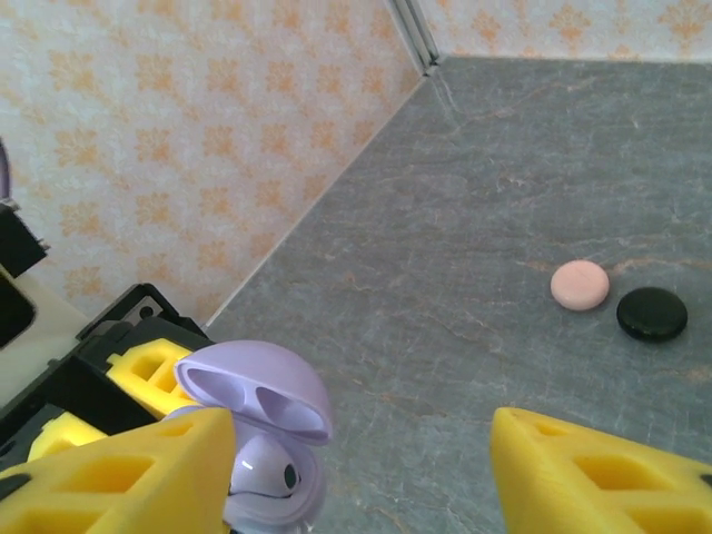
Q1. Distance of the spot at (645, 451) from the lens?
A1. 0.070 metres

Q2. Distance of the spot at (397, 56) from the lens?
A2. 0.811 metres

Q3. Distance of the spot at (107, 258) from the lens?
A3. 0.634 metres

Q4. Distance of the spot at (329, 485) from the lens?
A4. 0.431 metres

Q5. Distance of the spot at (111, 102) from the lens?
A5. 0.569 metres

Q6. Distance of the spot at (371, 50) from the lens?
A6. 0.775 metres

Q7. For this image, determine the depth of the spot at (166, 80).
A7. 0.599 metres

Q8. How far are the spot at (107, 258) and the spot at (111, 102) from each other?
A8. 0.219 metres

